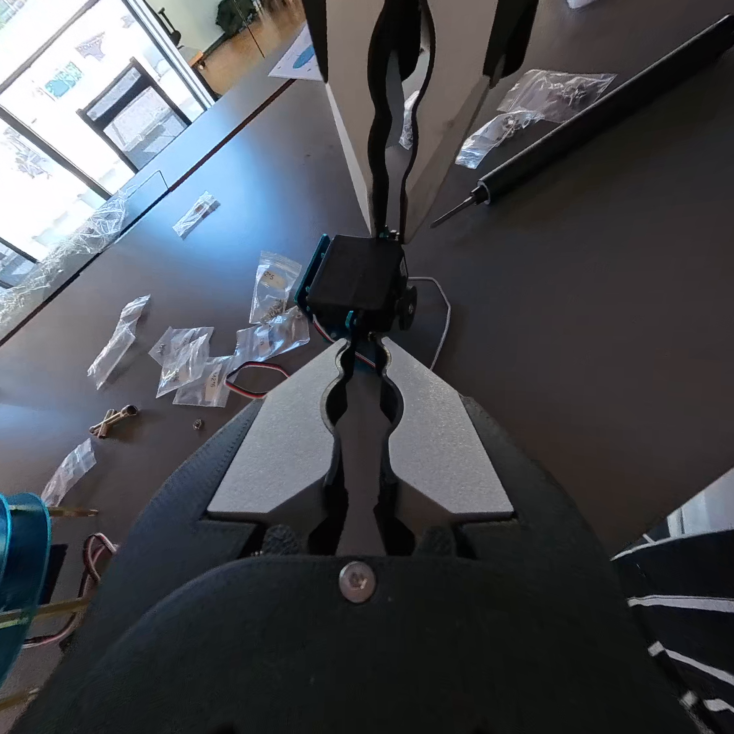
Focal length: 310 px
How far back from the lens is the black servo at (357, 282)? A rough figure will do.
14cm
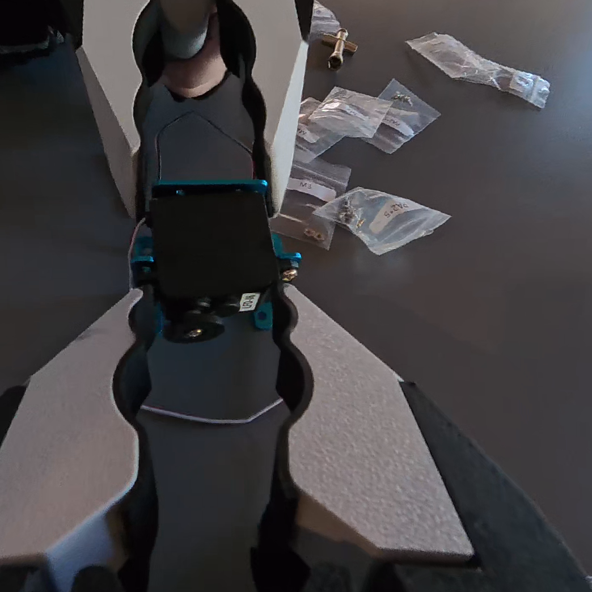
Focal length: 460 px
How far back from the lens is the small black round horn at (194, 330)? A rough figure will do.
15cm
